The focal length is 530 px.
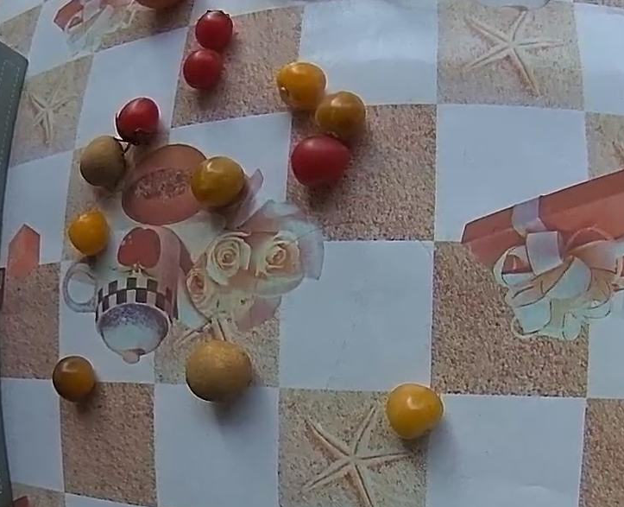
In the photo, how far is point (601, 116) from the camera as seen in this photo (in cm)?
21.1

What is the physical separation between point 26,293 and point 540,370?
280mm

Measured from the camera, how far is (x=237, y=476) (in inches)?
9.05

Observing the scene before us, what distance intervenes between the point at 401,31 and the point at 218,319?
0.16m

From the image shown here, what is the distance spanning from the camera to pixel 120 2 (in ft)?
0.99

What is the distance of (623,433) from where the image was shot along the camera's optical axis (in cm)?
18.6

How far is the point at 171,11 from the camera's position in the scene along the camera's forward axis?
0.29m

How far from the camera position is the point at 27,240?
289mm

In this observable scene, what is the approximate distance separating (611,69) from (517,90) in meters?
0.05

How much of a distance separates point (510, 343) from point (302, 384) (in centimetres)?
9.2

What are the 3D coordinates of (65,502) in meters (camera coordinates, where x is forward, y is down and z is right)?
(0.257, 0.129, -0.148)

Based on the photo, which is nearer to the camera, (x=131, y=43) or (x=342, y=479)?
(x=342, y=479)

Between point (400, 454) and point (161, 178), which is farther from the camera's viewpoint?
point (161, 178)

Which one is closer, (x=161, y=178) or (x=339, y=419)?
(x=339, y=419)

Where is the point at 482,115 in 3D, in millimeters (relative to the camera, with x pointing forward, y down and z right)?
(226, -65, 73)

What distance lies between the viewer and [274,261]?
0.788ft

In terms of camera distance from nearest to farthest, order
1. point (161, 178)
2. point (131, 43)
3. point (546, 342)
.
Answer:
point (546, 342) < point (161, 178) < point (131, 43)

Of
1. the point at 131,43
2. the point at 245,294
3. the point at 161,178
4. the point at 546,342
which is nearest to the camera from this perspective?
the point at 546,342

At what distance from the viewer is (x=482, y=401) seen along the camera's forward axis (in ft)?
0.68

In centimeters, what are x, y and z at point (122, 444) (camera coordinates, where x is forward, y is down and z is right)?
(25.0, 9.2, -10.2)

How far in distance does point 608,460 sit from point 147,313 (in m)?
0.23

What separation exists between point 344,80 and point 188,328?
138mm

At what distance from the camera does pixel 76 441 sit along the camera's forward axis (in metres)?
0.26
